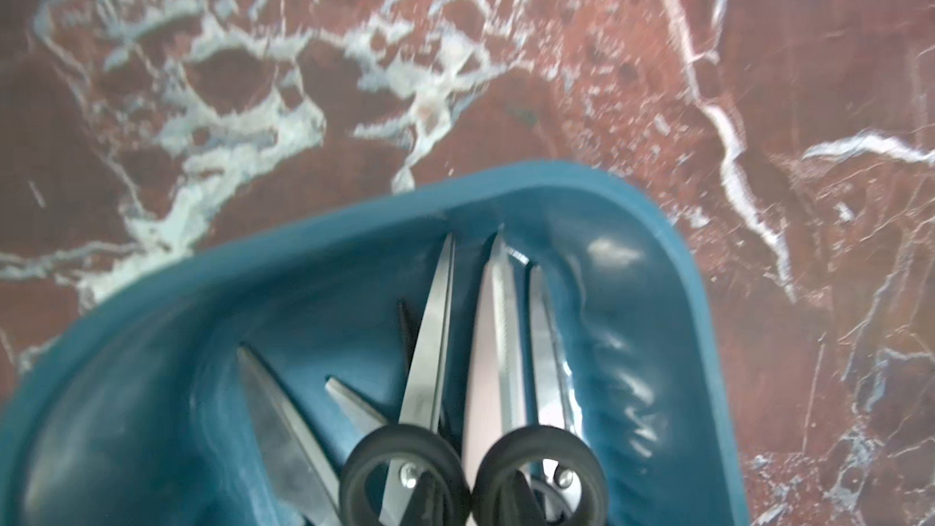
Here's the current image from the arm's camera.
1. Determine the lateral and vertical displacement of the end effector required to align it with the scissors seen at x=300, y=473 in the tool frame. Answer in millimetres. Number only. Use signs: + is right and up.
-59, -33
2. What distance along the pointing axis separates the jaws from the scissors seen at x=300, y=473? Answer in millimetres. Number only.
27
